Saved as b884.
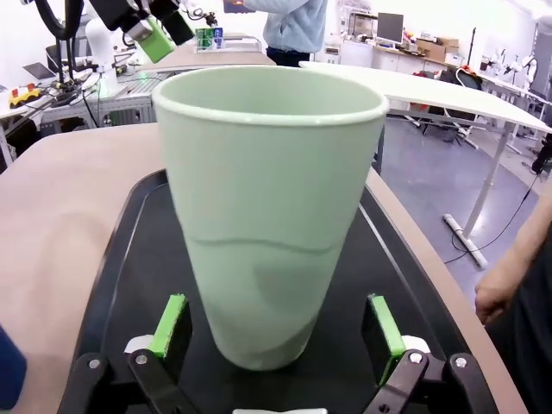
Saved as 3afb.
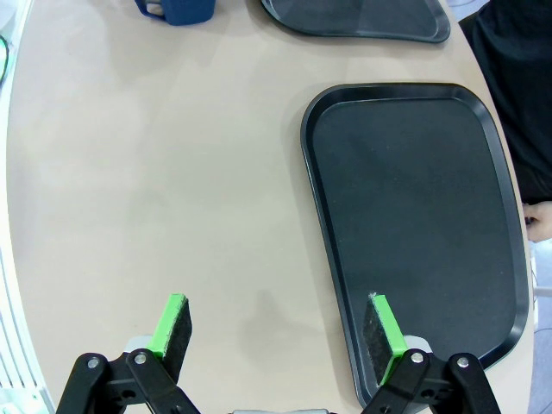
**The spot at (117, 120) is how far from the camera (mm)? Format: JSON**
{"answer_mm": 255}

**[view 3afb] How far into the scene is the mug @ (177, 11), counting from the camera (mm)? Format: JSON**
{"answer_mm": 251}

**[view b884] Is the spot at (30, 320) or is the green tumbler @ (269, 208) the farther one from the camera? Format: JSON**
{"answer": "spot at (30, 320)"}

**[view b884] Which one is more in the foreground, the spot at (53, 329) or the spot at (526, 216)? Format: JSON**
{"answer": "spot at (53, 329)"}

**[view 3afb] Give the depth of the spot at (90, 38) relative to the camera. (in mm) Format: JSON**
{"answer_mm": 257}

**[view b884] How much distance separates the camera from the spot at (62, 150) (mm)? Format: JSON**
{"answer_mm": 438}

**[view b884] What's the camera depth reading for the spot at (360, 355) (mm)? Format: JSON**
{"answer_mm": 188}

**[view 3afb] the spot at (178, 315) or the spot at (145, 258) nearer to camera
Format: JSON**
{"answer": "spot at (178, 315)"}

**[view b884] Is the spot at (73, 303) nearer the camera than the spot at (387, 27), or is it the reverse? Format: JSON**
{"answer": "spot at (73, 303)"}

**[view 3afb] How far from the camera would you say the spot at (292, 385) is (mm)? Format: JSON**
{"answer_mm": 255}

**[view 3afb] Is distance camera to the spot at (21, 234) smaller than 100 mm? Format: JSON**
{"answer": false}

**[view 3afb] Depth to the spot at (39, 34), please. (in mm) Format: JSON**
{"answer_mm": 246}

